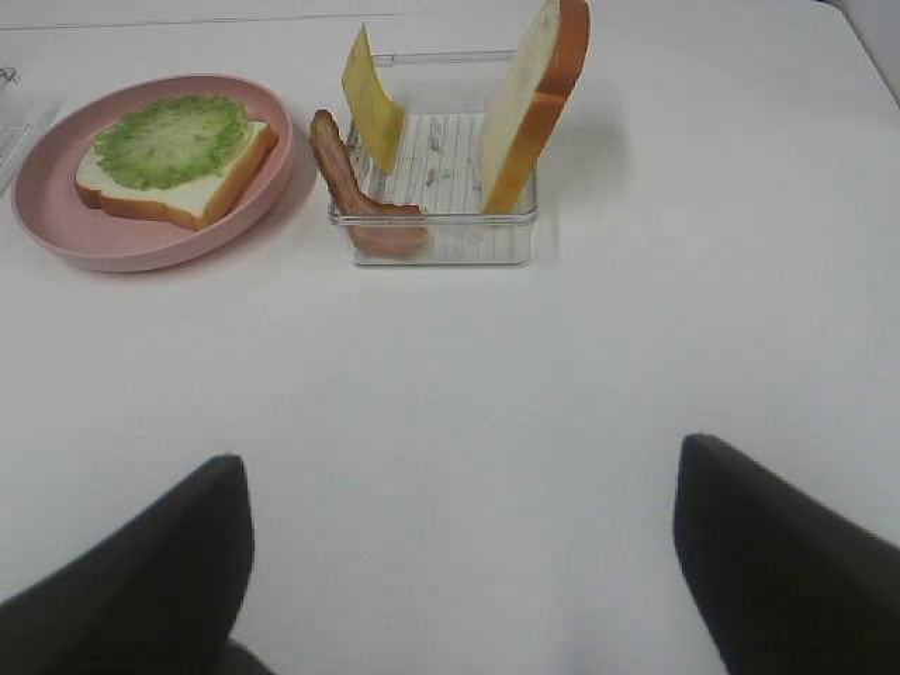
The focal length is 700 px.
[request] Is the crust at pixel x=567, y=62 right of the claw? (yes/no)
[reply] Yes.
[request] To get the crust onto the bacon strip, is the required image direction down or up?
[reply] Down.
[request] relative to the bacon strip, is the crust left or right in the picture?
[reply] Right.
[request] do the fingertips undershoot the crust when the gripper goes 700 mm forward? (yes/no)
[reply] No.
